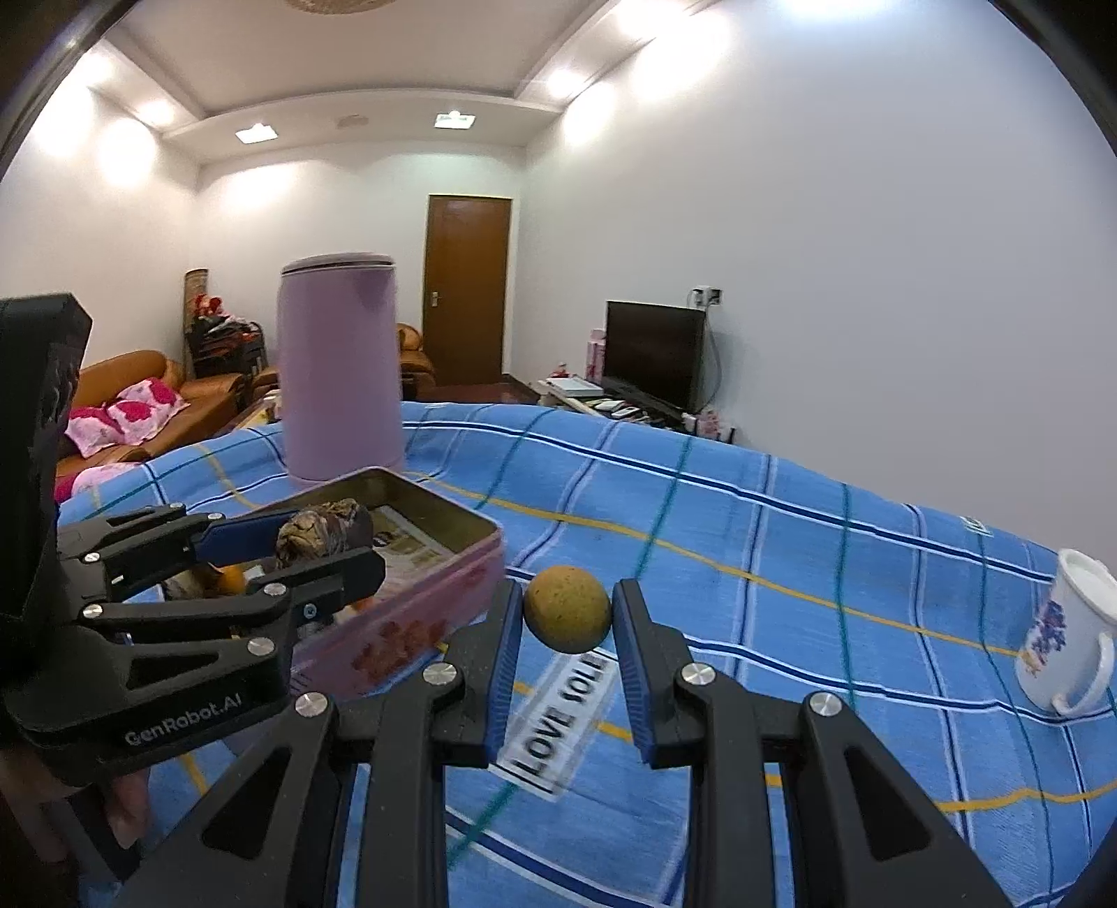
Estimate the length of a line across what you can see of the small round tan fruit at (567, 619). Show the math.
True span ≈ 2.5 cm
Edge pixels: (567, 566), (567, 653)
Span in the image = 653 − 566 = 87 px
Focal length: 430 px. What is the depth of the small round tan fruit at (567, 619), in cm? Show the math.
Depth = focal length × true span / span in the image = 430 × 2.5 / 87 = 12.4 cm
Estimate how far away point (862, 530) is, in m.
0.290
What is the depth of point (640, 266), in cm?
213.0
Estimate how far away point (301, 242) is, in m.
3.131
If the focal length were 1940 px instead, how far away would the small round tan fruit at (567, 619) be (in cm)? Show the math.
Depth = focal length × true span / span in the image = 1940 × 2.5 / 87 = 55.7 cm
